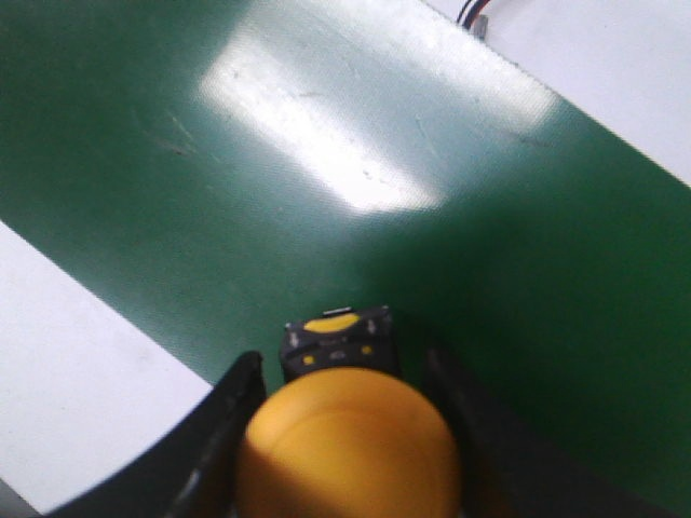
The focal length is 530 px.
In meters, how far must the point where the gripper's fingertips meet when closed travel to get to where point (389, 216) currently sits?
0.08

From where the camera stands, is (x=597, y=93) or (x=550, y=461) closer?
(x=550, y=461)

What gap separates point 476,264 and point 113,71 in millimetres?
142

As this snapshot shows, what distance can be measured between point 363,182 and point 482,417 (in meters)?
0.11

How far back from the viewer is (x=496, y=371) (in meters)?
0.18

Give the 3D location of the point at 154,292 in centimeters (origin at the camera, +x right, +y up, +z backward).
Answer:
(-6.7, -1.7, -19.0)

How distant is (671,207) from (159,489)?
16.9 centimetres

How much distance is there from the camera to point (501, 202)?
0.579 ft

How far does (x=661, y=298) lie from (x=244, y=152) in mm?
145

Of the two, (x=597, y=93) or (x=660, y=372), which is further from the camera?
(x=597, y=93)

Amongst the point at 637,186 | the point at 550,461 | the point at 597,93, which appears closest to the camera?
the point at 550,461

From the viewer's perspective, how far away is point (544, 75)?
0.774 feet

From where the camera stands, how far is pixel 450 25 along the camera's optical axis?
0.576ft

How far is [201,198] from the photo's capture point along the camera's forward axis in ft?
0.61

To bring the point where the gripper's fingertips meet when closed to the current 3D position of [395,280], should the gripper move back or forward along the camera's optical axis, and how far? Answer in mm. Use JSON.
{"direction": "forward", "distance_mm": 66}

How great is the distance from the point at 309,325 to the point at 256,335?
3.30 inches

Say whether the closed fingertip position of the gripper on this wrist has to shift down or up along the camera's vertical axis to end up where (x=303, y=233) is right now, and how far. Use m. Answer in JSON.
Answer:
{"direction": "up", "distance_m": 0.036}

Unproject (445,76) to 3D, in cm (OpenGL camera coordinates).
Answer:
(3.4, 5.6, -17.6)

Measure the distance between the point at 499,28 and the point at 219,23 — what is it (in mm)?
125

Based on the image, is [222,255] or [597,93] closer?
[222,255]

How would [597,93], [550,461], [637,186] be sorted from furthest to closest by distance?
[597,93]
[637,186]
[550,461]

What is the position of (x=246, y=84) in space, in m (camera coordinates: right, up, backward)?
(-0.033, 0.056, -0.184)

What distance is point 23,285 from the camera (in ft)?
0.90

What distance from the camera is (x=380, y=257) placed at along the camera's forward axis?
18.2cm

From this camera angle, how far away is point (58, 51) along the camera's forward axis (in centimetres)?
19.0

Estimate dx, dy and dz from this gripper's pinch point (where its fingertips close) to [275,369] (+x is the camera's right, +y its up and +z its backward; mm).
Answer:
(-26, -12, -71)

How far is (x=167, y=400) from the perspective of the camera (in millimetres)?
267
